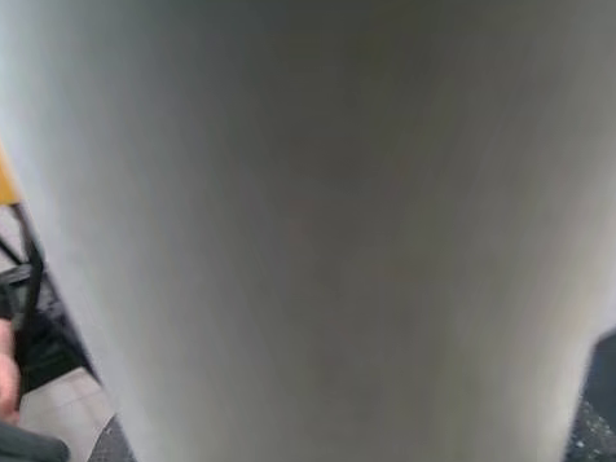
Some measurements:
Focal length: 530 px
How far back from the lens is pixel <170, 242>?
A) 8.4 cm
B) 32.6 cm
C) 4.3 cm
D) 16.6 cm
C
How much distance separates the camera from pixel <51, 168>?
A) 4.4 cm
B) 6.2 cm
A
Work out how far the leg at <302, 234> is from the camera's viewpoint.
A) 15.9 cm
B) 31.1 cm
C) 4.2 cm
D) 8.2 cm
C
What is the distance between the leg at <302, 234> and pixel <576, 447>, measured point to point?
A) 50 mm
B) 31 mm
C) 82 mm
A
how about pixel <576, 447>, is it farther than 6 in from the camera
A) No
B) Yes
A
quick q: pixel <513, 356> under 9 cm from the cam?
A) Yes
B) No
A
